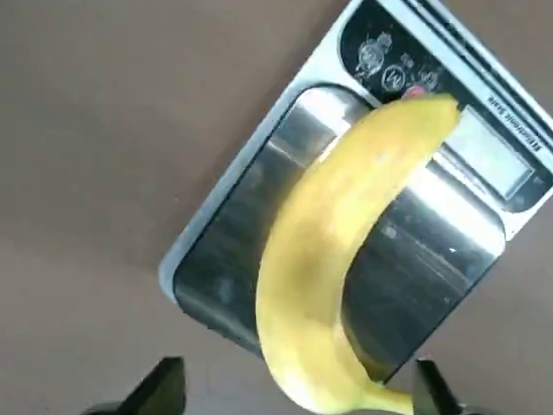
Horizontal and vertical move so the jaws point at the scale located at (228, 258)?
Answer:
left: 4.4 cm and up: 3.2 cm
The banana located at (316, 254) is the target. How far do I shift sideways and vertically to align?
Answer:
right: 0.5 cm and up: 4.1 cm
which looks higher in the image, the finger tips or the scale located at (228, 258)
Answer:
the scale located at (228, 258)
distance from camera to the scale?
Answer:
about 21.3 cm
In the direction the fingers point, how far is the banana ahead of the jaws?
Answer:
about 2.6 cm
